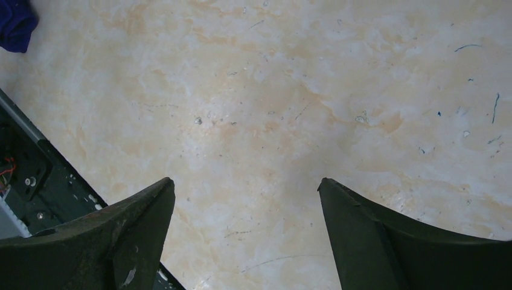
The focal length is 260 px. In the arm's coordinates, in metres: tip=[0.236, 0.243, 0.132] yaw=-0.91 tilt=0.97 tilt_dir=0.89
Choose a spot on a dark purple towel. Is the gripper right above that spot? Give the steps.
Dark purple towel: at (18, 19)
Spot straight below the gripper: (288, 174)
Gap right in the picture ~ -0.379 m
Gap up in the picture ~ 0.213 m
Picture right, in the arm's axes = (cos(yaw), sin(yaw)) = (cos(-0.91), sin(-0.91)) = (0.614, -0.790)
Picture up, in the arm's axes = (-sin(yaw), cos(yaw)) = (0.790, 0.614)
Move = gap right * picture right + gap up * picture up = -0.379 * (0.614, -0.790) + 0.213 * (0.790, 0.614) = (-0.064, 0.430) m
Target = tip + move = (0.236, 0.243) + (-0.064, 0.430) = (0.172, 0.673) m
Length of the move = sqrt((-0.064)**2 + 0.430**2) = 0.435 m
Lined up (within 0.02 m)? 0.435 >= 0.02, so no
